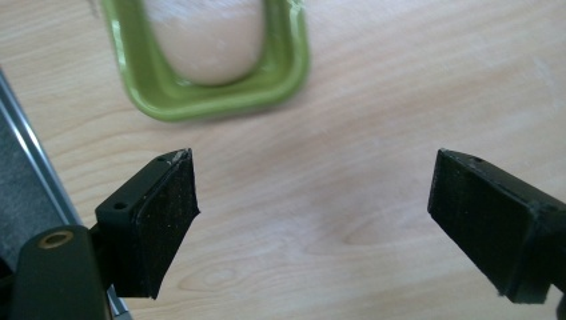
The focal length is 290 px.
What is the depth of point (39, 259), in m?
0.057
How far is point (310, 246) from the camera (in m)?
0.201
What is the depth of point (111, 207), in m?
0.065
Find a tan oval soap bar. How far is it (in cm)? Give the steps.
Location: (208, 31)
Endpoints: (158, 42), (262, 42)
Size in the image = 262 - 158 = 104 px
Actual size: about 5.1 cm
Depth = focal length * actual size / size in the image = 290 * 5.1 / 104 = 14.2 cm
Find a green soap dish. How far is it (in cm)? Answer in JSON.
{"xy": [170, 99], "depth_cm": 15.3}
